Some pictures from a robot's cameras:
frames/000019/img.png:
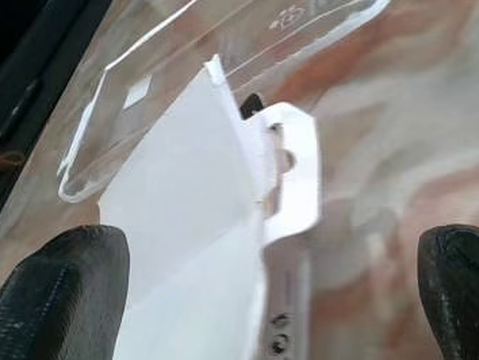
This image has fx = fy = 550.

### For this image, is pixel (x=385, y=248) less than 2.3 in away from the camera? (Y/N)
N

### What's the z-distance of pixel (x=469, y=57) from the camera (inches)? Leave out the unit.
6.8

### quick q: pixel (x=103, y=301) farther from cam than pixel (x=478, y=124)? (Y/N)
N

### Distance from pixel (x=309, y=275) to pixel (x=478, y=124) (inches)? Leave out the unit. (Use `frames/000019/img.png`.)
2.5

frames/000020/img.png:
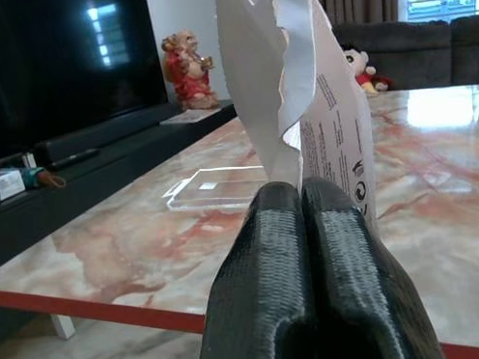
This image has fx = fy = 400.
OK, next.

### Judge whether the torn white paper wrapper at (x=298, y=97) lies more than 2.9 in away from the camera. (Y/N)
Y

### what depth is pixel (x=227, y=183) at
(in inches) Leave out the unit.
20.3

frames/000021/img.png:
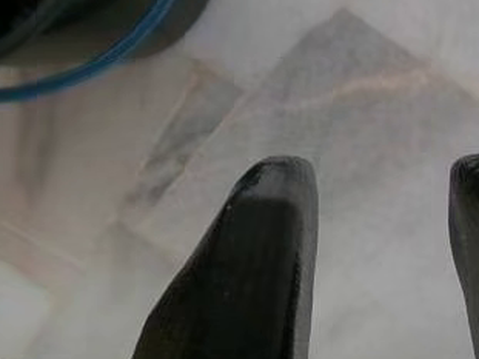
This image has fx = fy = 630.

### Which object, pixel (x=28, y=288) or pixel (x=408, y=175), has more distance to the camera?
pixel (x=28, y=288)

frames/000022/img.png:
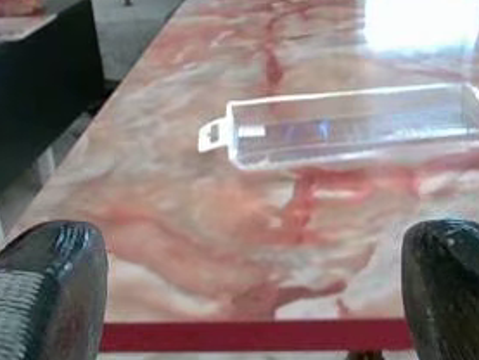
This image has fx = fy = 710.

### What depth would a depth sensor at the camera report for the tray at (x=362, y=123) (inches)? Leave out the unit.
19.8

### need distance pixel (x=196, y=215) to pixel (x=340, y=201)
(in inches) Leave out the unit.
3.3

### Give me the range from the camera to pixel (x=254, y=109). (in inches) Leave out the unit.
21.8

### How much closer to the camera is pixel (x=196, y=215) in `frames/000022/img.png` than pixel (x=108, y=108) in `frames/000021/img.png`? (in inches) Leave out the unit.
11.6

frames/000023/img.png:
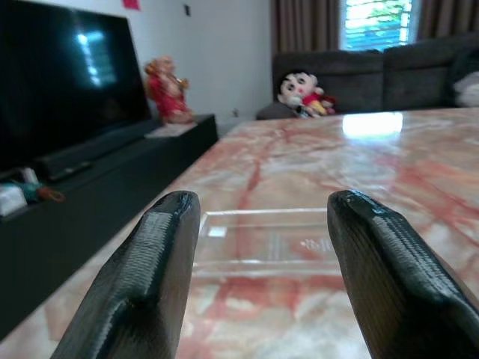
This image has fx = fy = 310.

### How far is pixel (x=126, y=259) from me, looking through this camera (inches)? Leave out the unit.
2.4

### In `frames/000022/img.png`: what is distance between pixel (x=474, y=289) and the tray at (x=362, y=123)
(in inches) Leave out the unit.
16.9

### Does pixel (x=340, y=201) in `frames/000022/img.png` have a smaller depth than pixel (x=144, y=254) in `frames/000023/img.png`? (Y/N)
N

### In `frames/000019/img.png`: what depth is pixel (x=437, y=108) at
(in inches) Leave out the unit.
6.6

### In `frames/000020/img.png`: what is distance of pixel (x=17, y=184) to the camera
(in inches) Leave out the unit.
45.0

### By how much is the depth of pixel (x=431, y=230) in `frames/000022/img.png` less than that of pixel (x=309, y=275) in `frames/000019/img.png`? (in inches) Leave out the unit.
2.4

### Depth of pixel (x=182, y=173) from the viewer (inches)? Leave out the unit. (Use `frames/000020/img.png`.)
23.7

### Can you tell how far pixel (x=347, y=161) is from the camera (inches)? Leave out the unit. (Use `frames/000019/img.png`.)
7.1

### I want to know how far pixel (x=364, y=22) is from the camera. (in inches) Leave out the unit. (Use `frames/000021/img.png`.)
24.0

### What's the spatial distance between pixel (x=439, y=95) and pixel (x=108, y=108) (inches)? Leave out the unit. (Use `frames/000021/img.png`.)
14.1

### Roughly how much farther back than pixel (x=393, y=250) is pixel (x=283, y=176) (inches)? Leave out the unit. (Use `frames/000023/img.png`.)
18.0

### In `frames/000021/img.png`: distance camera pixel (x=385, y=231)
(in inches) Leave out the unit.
24.6

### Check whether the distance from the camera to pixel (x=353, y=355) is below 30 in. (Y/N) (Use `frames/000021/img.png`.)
Y

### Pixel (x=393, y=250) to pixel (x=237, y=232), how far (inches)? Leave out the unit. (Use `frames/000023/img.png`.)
12.2

